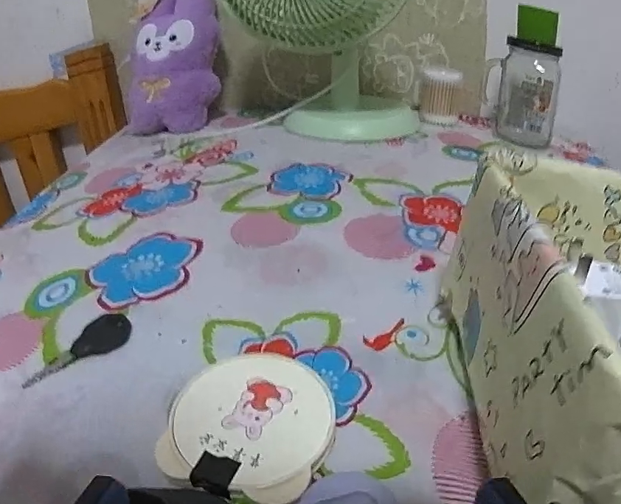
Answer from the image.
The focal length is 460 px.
Along the camera's viewing axis, the flowered cloth at pixel (186, 206) is 38.6 cm out.
Along the camera's viewing axis, the purple plush toy at pixel (175, 63) is 55.6 cm out.
Along the camera's viewing axis, the spot at pixel (294, 342) is 23.3 cm out.
Along the camera's viewing axis, the spot at pixel (408, 389) is 20.4 cm out.
Along the camera's viewing axis, the spot at pixel (155, 332) is 24.7 cm out.
Along the camera's viewing axis, the spot at pixel (434, 474) is 16.4 cm out.
For the spot at pixel (328, 334) versus the spot at pixel (248, 382), the deeper object is the spot at pixel (328, 334).
